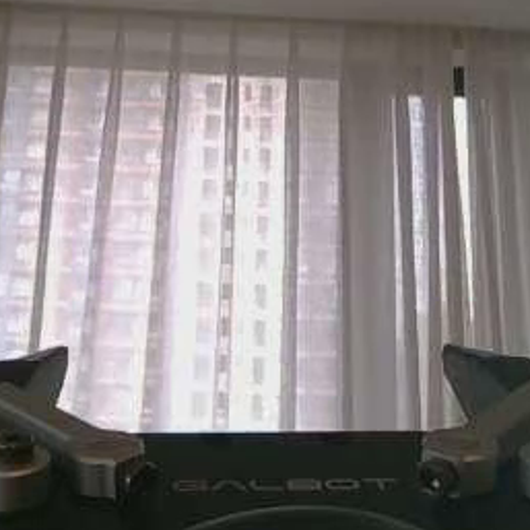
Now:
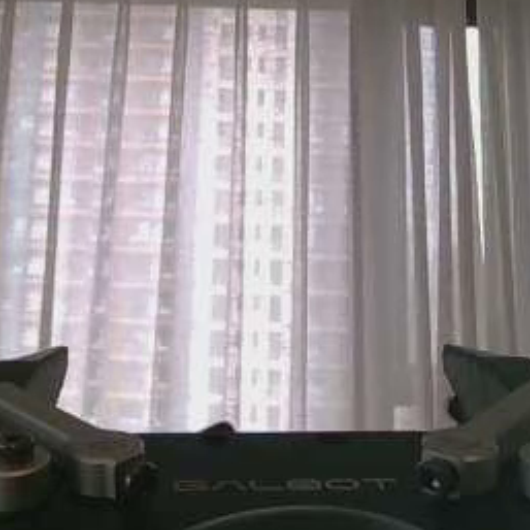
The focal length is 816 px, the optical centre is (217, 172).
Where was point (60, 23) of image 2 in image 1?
[52, 87]
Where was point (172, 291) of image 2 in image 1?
[156, 351]
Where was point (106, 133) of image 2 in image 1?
[93, 190]
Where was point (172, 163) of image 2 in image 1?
[159, 222]
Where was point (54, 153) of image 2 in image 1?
[42, 213]
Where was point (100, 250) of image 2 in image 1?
[83, 308]
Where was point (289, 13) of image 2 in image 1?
[279, 80]
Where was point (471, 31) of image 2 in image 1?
[458, 101]
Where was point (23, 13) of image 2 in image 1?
[15, 77]
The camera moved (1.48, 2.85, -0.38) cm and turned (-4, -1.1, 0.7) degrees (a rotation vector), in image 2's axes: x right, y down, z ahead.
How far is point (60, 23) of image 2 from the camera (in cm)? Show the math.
Match in image 1: (52, 87)
Lens distortion: small
Corrected for the turn = (52, 87) rotated by (4, 1.1, -0.7) degrees = (65, 31)
Disparity in y = 31 - 23 = 8 px, too small to triangulate
Depth ~ 257.3 cm
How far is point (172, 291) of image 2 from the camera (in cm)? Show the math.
Match in image 1: (156, 351)
Lens distortion: small
Corrected for the turn = (156, 351) rotated by (4, 1.1, -0.7) degrees = (174, 293)
Disparity in x = 174 - 172 = 2 px, too small to triangulate
Depth ~ 241.2 cm
